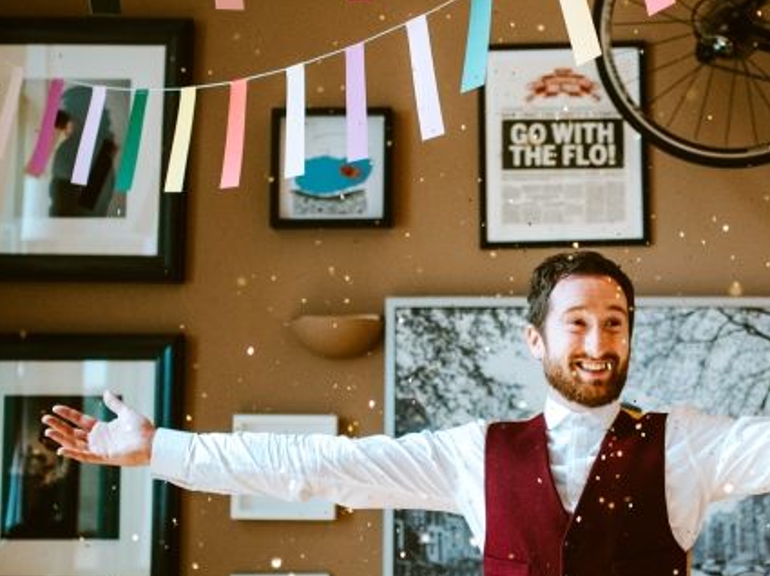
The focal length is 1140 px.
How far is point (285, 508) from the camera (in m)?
2.699
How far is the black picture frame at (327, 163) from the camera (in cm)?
274.6
